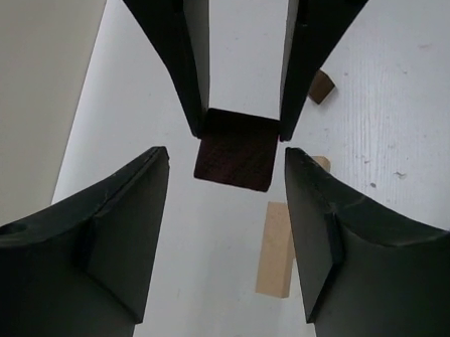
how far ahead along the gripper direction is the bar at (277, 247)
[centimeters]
The bar at (277, 247) lies ahead of the gripper tips, along the gripper axis, by 3.6 centimeters.
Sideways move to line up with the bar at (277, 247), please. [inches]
In the left-right direction, the bar at (277, 247) is displaced from the claw by 1.5 inches to the right.
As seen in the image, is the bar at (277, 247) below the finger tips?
Yes.
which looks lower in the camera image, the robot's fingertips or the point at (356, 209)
In the camera image, the point at (356, 209) appears lower than the robot's fingertips.
